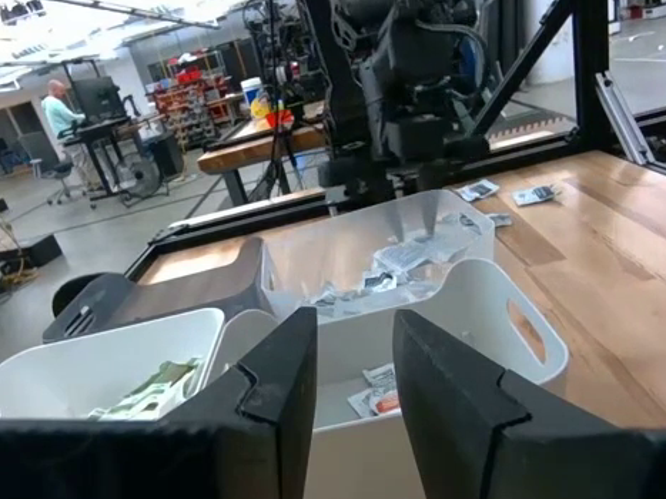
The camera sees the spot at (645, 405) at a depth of 28.0 centimeters.
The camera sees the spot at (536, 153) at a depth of 76.9 centimeters.
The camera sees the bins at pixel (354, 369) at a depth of 36.8 centimeters.
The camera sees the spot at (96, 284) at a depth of 50.1 centimeters.
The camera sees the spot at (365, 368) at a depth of 36.8 centimeters.
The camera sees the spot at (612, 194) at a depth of 57.3 centimeters.
